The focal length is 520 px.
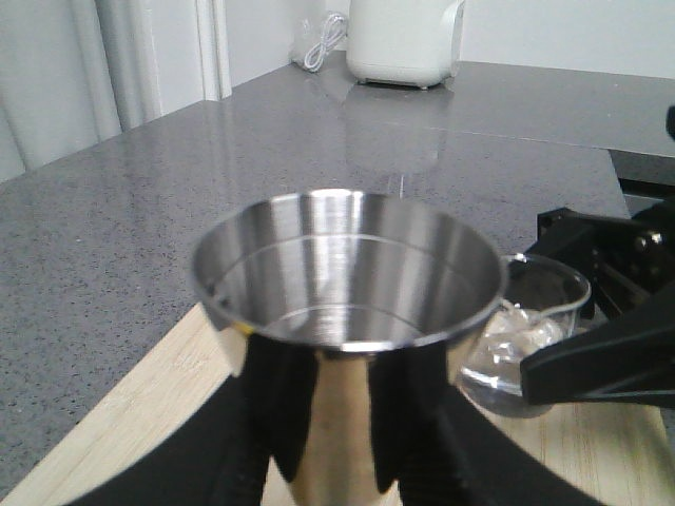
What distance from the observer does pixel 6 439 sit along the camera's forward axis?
26.9 centimetres

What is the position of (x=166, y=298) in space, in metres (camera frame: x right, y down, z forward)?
(-0.125, 0.049, 0.380)

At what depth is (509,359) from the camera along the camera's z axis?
22.8 centimetres

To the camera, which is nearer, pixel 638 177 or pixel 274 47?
pixel 638 177

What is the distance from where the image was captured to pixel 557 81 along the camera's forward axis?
108.0cm

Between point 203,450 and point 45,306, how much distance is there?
353 millimetres

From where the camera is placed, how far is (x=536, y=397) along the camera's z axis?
0.693ft

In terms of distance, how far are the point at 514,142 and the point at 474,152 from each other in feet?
0.261

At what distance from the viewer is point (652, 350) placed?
20.1 cm

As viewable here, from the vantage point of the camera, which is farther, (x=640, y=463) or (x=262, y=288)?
(x=640, y=463)

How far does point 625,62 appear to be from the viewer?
115.6 cm

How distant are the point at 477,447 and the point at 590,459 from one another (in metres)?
0.215

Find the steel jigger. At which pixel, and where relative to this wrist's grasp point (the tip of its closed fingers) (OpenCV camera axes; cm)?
[348,317], offset (0.3, -1.5, -0.9)

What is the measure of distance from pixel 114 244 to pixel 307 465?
41.6 cm

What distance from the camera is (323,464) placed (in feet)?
0.251

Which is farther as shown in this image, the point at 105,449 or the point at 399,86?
the point at 399,86

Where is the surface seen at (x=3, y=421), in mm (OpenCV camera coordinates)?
(-178, 101, 279)

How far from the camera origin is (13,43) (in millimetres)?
554
